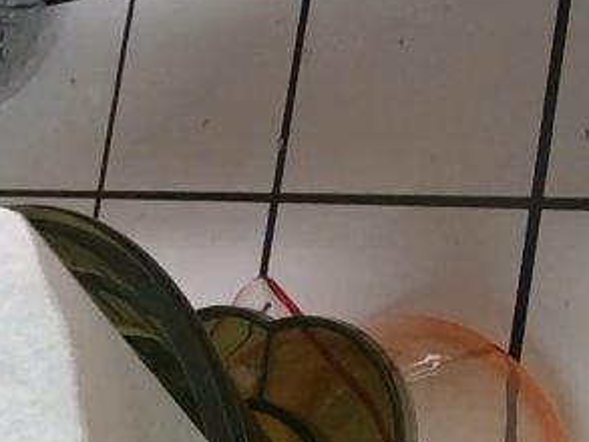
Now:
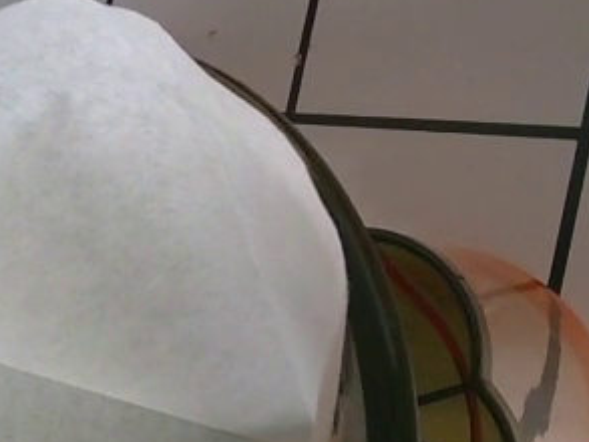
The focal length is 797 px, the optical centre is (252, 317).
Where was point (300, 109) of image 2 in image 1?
[284, 189]
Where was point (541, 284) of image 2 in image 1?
[499, 348]
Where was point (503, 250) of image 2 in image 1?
[468, 313]
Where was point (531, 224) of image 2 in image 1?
[492, 288]
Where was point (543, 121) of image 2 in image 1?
[497, 192]
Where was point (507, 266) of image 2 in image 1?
[467, 332]
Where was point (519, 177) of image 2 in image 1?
[479, 245]
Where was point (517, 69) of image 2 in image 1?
[472, 145]
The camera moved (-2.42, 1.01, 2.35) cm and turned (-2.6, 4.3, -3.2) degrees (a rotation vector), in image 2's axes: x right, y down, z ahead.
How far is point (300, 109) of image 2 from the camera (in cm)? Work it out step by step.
Match in image 1: (284, 189)
Lens distortion: small
Corrected for the turn = (284, 189) rotated by (2.6, -4.3, 3.2) degrees = (232, 152)
Shift in x = 232 - 300 = -68 px
Pixels from centre = 232 - 252 = -20 px
Depth = (focal length × move right - pixels from centre × move ahead) / shift = (797 × (-2.42) - (-20) × 2.35) / (-68) = (-1928.74 - (-47)) / (-68) = -1881.74 / (-68) = 27.7 cm
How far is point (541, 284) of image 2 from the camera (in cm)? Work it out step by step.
Match in image 1: (499, 348)
Lens distortion: small
Corrected for the turn = (499, 348) rotated by (2.6, -4.3, 3.2) degrees = (434, 323)
Shift in x = 434 - 541 = -107 px
Pixels from centre = 434 - 252 = 182 px
Depth = (focal length × move right - pixels from centre × move ahead) / shift = (797 × (-2.42) - 182 × 2.35) / (-107) = (-1928.74 - 427.7) / (-107) = -2356.44 / (-107) = 22.0 cm
